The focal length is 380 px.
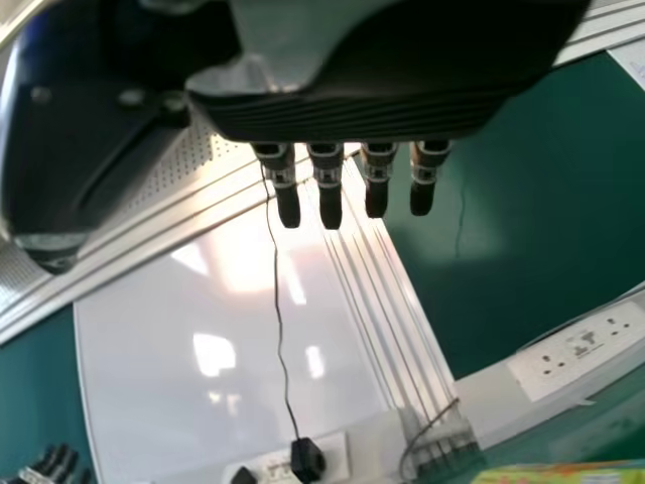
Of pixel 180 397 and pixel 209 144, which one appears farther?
pixel 209 144

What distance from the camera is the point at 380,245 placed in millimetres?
674

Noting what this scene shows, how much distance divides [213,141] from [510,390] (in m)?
0.79

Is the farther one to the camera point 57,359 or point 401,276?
point 57,359

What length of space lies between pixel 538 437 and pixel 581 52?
801mm

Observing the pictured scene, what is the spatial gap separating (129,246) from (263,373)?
0.44 meters

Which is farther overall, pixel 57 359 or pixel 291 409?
pixel 57 359

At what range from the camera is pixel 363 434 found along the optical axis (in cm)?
52.6

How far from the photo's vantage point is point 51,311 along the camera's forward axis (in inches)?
31.58

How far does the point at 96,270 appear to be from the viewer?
31.42 inches

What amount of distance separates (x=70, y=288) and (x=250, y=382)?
0.56 meters

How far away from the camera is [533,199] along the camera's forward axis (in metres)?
0.62

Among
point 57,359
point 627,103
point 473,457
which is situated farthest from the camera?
point 57,359

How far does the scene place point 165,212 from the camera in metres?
0.80

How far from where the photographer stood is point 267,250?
726 millimetres

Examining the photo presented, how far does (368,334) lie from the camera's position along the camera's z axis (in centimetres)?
62.4

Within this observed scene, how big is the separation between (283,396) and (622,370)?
53.0 cm

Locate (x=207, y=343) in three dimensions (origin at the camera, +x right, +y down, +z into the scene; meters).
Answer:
(-0.263, 0.194, 0.687)

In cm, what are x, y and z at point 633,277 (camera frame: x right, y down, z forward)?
(48.6, 6.0, 52.8)

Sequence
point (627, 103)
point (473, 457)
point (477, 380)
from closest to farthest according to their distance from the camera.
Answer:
1. point (473, 457)
2. point (477, 380)
3. point (627, 103)

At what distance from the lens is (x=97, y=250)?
81.7cm

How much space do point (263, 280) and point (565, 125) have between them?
66.3cm

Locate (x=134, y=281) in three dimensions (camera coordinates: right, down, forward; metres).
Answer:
(-0.474, 0.090, 0.783)
